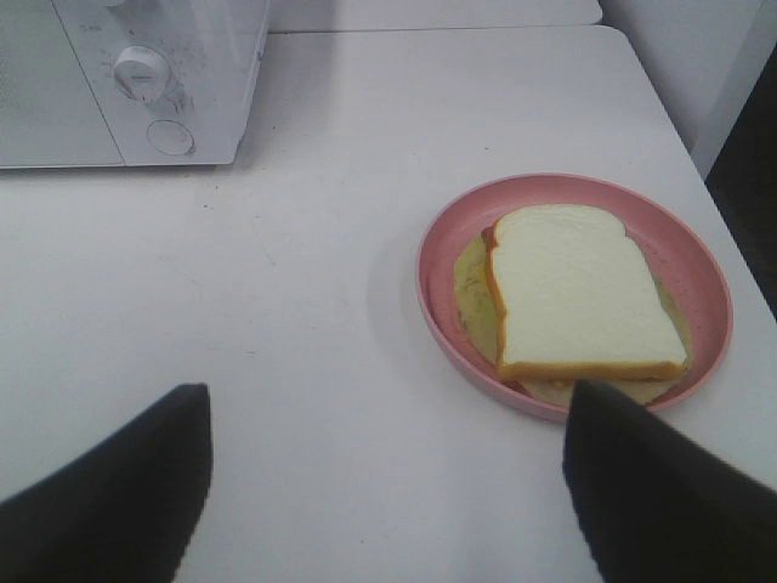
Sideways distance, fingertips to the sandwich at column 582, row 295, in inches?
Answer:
right: 5.0 in
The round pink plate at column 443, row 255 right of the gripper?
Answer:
yes
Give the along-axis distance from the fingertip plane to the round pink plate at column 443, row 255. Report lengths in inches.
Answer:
roughly 12.7 in
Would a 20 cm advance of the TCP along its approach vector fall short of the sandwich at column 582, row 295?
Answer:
yes
